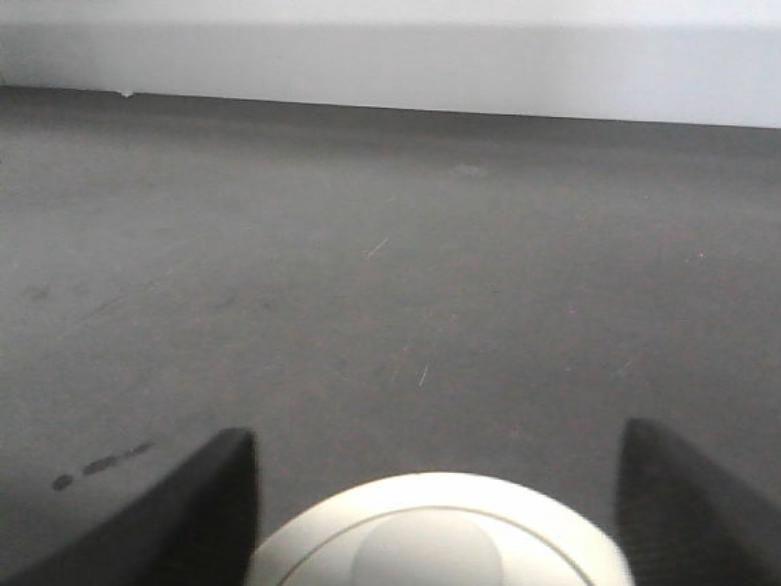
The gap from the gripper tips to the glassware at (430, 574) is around 3 cm.
